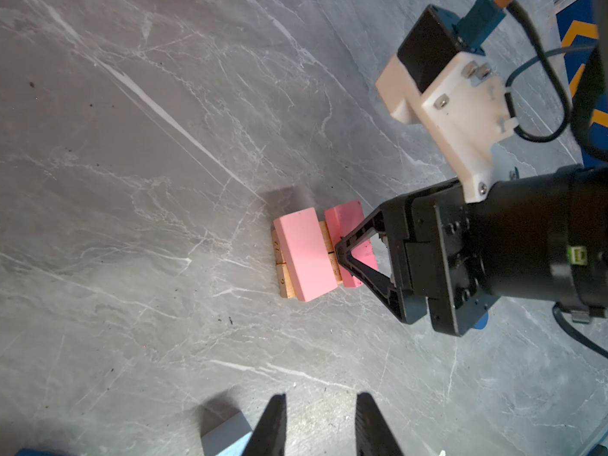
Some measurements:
- does the gripper's pointing line pass within 31mm of the tower at (305, 253)
Options: Yes | No
- Yes
- How far to go forward till I'm level with the tower at (305, 253)?
Options: 361mm | 177mm | 253mm | 124mm
- 124mm
